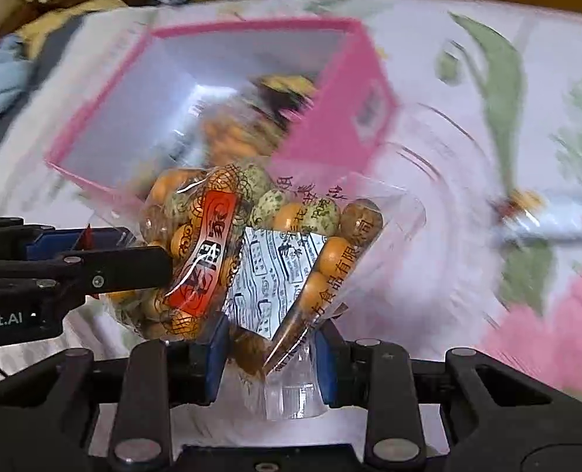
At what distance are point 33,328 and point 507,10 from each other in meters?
0.508

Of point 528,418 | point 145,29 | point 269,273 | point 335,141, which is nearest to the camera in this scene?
point 528,418

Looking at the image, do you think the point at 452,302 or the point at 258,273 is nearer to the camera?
the point at 258,273

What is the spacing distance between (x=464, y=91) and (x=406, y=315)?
21.4cm

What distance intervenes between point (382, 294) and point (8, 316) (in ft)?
0.850

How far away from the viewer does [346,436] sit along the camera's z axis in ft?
0.921

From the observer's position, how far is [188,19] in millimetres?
684

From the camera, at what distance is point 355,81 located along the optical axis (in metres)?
0.325

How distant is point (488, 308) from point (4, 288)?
28.2 cm

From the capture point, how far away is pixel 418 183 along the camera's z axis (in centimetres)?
35.0

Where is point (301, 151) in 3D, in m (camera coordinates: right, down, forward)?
(0.007, -0.058, 0.298)

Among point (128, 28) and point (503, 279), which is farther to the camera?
point (128, 28)

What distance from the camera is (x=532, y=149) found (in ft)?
1.036

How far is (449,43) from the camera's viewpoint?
15.94 inches

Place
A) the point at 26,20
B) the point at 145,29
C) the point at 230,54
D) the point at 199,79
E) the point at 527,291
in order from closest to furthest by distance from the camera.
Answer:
the point at 527,291 < the point at 230,54 < the point at 199,79 < the point at 145,29 < the point at 26,20

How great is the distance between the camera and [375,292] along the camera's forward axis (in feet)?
1.064

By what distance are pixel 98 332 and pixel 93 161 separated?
0.195m

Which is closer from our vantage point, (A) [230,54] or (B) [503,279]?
(B) [503,279]

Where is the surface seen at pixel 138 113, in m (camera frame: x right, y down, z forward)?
(-0.184, -0.149, 0.497)

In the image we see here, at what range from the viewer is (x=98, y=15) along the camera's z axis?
0.897m

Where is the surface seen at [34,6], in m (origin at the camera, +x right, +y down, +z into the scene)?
(-0.801, -0.729, 1.081)

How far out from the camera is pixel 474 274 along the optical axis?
0.297 m

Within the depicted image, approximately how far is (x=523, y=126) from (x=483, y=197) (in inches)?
3.13
